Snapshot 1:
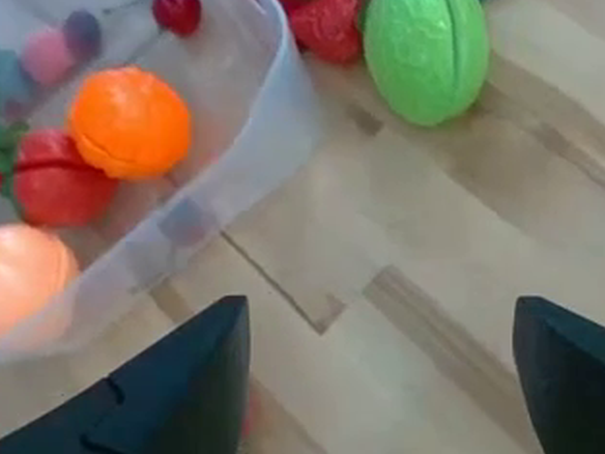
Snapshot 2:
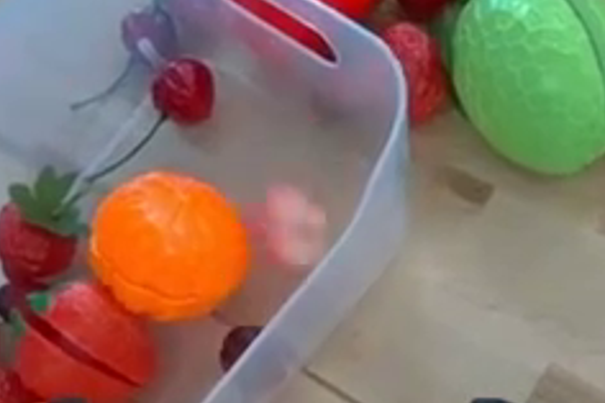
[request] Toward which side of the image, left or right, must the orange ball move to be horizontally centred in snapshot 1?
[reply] Right.
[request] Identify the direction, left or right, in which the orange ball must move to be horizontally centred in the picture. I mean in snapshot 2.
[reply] Right.
